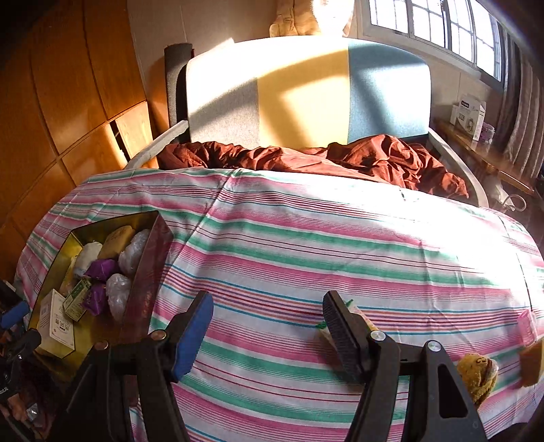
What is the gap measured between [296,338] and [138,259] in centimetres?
23.4

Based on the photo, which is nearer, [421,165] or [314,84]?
[421,165]

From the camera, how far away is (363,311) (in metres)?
0.214

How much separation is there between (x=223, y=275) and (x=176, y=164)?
41.4 cm

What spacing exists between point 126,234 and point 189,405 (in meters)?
0.273

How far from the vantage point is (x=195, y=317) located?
0.091m

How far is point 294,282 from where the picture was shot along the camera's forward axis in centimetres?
24.9

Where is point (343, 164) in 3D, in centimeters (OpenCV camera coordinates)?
(18.7, -18.0, 46.7)

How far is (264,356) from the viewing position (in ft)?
0.628

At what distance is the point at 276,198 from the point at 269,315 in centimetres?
19.8

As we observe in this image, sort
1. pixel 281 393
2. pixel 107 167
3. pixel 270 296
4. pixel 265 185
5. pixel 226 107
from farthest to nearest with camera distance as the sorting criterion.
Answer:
pixel 107 167 > pixel 226 107 > pixel 265 185 > pixel 270 296 > pixel 281 393

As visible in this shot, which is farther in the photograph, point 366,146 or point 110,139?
point 110,139

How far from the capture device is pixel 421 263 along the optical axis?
245 mm

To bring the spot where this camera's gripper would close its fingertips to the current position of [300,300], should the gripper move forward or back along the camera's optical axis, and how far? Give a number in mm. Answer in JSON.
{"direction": "forward", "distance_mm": 104}

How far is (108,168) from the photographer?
912mm

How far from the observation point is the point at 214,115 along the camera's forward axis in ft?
2.762

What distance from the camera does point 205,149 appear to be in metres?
0.553

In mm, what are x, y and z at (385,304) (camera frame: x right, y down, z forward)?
(143, 82, 215)

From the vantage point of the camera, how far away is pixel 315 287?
24.2 centimetres

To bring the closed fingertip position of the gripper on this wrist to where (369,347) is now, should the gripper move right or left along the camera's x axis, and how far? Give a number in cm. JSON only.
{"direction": "right", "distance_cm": 4.0}

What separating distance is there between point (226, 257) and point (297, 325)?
130 mm

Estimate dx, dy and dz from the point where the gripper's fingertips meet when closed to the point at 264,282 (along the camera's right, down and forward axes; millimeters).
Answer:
(-5, 19, 122)

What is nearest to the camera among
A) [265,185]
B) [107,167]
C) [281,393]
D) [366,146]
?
[281,393]

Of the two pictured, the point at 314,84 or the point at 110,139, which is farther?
the point at 110,139

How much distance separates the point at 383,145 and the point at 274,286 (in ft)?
1.578

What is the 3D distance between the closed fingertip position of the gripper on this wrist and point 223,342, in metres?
0.118

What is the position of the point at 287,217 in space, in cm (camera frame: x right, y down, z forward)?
(3.0, -3.0, 32.1)
